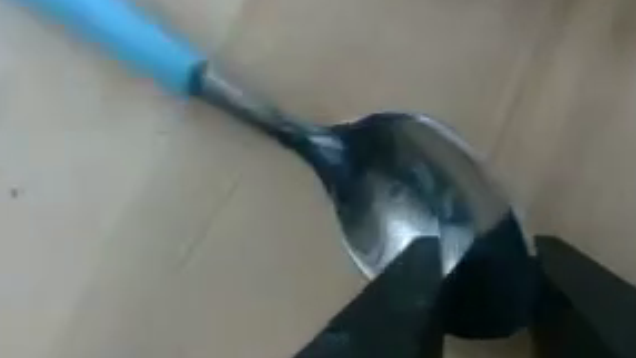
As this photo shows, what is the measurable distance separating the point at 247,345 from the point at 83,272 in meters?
0.036

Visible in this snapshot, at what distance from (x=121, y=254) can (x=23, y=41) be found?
0.052 m

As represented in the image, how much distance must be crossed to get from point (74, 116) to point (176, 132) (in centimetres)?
2.3

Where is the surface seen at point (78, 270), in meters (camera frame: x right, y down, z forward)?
(-0.043, 0.017, 0.141)

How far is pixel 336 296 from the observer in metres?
0.118

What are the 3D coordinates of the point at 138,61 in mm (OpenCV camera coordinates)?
(-32, -22, 138)

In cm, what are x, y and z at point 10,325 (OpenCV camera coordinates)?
(-5.6, 2.7, 14.5)

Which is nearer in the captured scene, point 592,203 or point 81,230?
point 592,203

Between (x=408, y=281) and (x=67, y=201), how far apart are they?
8.2cm

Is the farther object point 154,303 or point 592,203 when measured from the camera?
point 154,303

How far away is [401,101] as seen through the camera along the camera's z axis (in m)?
0.123

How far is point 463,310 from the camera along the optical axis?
0.329 feet

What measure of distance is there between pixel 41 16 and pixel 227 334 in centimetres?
7.8

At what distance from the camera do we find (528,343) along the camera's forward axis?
0.344 feet

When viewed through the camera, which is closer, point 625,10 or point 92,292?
point 625,10

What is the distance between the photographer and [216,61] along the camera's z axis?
0.452 ft

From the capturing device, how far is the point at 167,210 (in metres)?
0.136

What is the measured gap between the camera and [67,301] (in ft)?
0.462

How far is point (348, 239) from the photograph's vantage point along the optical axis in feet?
0.367

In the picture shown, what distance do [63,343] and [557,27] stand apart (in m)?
0.104

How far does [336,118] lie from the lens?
127 mm
